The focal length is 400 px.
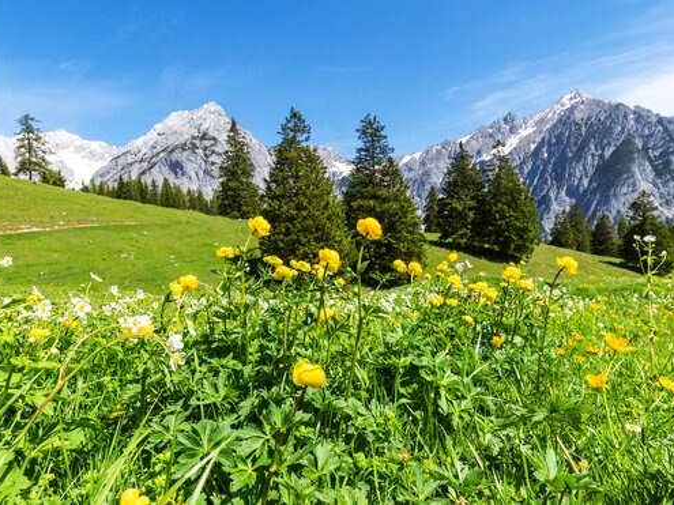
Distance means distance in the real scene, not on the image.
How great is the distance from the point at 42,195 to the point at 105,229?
15.1 m

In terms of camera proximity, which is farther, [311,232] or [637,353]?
[311,232]

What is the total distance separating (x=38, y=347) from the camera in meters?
2.74

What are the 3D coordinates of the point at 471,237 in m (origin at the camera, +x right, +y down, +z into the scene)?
(14.24, -1.59, 41.22)

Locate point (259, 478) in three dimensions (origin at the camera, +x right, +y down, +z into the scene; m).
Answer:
(-0.32, 0.93, 1.67)

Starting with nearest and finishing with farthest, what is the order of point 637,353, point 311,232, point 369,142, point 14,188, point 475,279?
point 637,353 → point 475,279 → point 311,232 → point 369,142 → point 14,188

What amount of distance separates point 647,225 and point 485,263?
1161 inches

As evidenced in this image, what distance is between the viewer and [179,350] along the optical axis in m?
2.30

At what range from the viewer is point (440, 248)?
128ft

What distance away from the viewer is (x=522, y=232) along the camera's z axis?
38857 millimetres

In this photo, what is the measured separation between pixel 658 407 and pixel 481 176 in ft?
147

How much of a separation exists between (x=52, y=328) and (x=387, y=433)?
9.99 ft

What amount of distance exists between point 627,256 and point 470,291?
6406 centimetres

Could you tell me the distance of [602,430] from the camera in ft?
6.58

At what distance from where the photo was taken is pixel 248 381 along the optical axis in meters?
2.28

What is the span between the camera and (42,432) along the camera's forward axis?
6.15 ft

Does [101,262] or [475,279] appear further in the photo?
[101,262]

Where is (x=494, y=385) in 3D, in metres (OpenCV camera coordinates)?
(1.09, 0.92, 2.68)

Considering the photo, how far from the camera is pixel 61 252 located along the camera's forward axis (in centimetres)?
2679

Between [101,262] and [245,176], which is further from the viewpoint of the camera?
[245,176]

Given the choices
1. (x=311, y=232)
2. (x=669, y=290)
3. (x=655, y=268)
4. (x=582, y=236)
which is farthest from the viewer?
(x=582, y=236)

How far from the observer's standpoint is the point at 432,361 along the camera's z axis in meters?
2.30

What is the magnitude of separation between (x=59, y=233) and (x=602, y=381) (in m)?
36.3
